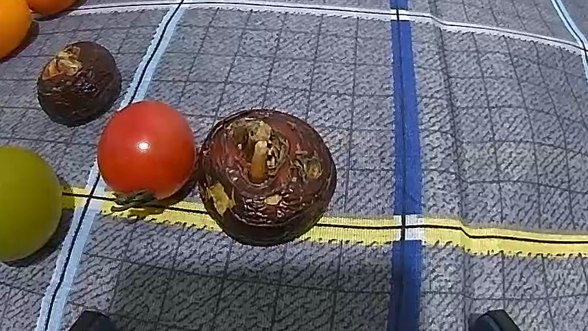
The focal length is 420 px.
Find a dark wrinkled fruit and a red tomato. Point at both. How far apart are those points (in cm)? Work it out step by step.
Dark wrinkled fruit: pixel (267, 167), depth ≈ 11.0 cm
Red tomato: pixel (145, 145), depth ≈ 11.3 cm
Offset in the image plane ≈ 3.5 cm
Depth offset = 11.3 - 11.0 = 0.3 cm
Straight-line distance = √(offset in the image plane² + depth offset²) = √(3.5² + 0.3²) = 3.5 cm
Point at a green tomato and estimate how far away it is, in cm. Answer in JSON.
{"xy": [8, 192], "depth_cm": 10.2}
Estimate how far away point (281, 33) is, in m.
0.17
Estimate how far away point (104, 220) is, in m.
0.13
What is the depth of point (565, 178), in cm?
13.5
